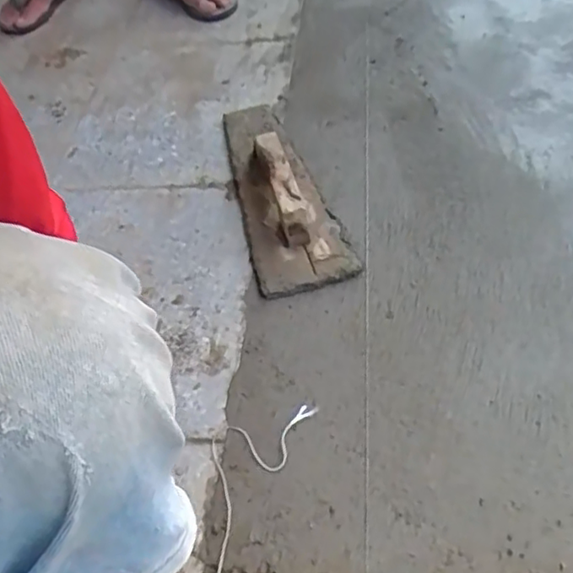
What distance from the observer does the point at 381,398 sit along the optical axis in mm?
656

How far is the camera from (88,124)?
1027 mm

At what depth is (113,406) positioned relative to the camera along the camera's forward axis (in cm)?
22.7

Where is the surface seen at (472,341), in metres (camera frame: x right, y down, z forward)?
(0.205, 0.060, 0.692)

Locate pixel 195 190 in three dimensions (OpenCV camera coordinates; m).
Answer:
(-0.129, -0.136, 0.892)

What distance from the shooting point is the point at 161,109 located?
3.439 ft

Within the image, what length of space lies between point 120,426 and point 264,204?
638mm

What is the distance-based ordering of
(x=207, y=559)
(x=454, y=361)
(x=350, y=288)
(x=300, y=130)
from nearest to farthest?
(x=207, y=559), (x=454, y=361), (x=350, y=288), (x=300, y=130)

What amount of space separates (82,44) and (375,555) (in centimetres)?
106.9

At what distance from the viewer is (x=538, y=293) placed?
734 millimetres

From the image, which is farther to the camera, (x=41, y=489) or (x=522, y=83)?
(x=522, y=83)

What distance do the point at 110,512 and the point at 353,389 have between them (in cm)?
42.3

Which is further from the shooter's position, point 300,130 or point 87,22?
point 87,22

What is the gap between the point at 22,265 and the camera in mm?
224

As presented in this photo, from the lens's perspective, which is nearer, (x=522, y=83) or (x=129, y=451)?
(x=129, y=451)

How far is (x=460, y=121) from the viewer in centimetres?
95.0

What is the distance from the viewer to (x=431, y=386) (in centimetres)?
66.2

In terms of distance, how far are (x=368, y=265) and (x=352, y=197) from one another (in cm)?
12.4

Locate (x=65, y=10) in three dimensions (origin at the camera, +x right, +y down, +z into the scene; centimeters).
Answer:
(-44.7, -55.8, 127.7)

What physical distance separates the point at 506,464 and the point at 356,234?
33.1 centimetres

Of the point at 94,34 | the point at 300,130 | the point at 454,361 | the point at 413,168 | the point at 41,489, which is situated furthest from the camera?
the point at 94,34

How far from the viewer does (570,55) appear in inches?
40.77
